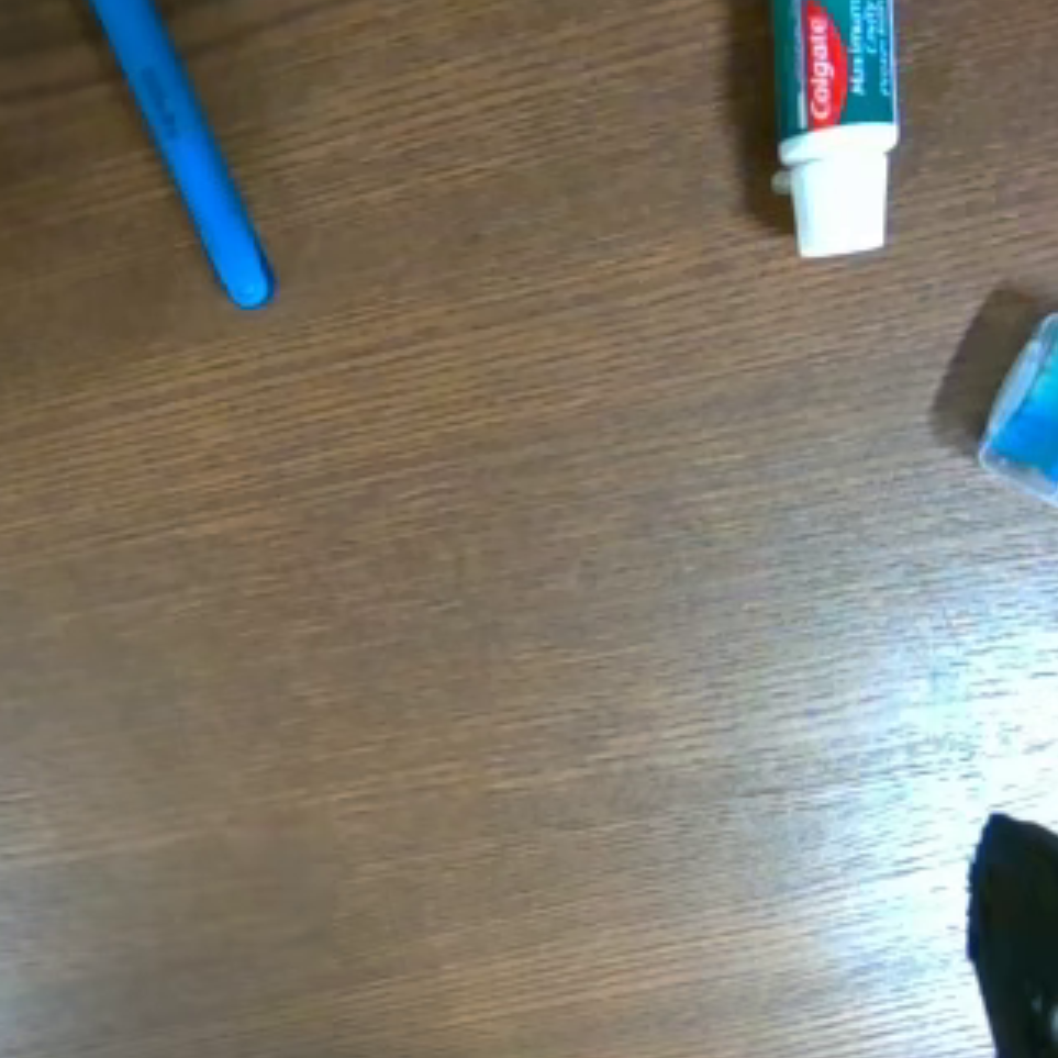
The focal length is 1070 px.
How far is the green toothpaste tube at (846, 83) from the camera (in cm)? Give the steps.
Actual span ≈ 2.1 cm
Opposite edges: (779, 86), (894, 82)
Apparent span = √((894 - 779)² + (86 - 82)²) = 115 px
Depth = focal length × actual span / apparent span = 1070 × 2.1 / 115 = 19.5 cm
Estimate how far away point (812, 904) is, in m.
0.26
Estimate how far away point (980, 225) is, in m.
0.23
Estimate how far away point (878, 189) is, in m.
0.21
